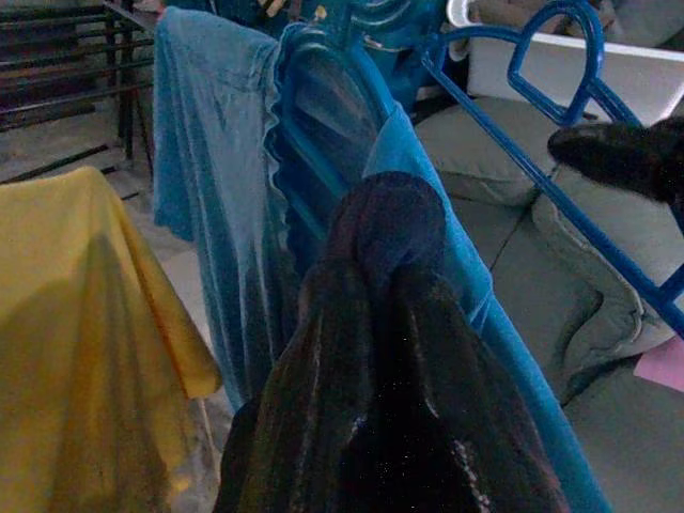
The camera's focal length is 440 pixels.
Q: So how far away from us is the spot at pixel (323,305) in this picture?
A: 7.2 centimetres
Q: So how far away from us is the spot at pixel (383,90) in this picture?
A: 14.8 centimetres
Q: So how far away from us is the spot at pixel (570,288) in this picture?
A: 58.2 centimetres
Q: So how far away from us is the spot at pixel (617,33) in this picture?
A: 64.1 centimetres
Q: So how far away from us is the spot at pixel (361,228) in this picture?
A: 9.2 centimetres
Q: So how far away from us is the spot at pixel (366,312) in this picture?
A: 7.2 centimetres
